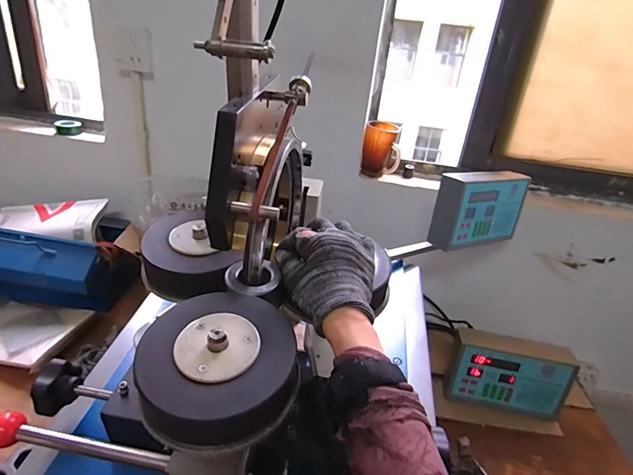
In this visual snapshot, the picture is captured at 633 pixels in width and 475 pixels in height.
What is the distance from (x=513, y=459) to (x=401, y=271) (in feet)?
1.323

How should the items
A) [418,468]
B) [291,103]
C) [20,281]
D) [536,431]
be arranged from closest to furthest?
[418,468], [291,103], [536,431], [20,281]

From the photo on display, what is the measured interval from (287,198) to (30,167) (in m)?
0.906

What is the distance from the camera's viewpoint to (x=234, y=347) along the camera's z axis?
0.334 meters

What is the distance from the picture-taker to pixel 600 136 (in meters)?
0.900

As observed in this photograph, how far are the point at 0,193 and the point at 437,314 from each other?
129.1 centimetres

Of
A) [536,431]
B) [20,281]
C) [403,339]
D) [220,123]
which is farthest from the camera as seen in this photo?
[20,281]

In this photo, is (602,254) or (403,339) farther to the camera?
(602,254)

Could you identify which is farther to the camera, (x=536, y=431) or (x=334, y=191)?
(x=334, y=191)

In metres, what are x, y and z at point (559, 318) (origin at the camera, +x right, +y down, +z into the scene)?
(0.698, 0.234, 1.129)

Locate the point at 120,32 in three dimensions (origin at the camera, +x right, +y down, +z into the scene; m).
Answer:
(-0.433, -0.453, 0.867)

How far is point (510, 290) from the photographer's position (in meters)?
1.098

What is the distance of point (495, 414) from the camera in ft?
2.696

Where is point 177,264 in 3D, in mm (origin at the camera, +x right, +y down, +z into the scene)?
(-151, 29, 427)

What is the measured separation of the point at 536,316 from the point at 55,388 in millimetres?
1166

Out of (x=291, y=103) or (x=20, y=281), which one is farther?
(x=20, y=281)

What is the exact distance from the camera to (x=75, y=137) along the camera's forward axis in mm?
1039

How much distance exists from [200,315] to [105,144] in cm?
85.3

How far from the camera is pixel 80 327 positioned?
85.8 cm

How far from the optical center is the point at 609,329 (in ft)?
3.574

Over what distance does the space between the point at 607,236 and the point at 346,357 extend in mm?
868

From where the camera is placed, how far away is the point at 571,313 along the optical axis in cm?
111.0

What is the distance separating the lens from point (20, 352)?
78.6 centimetres
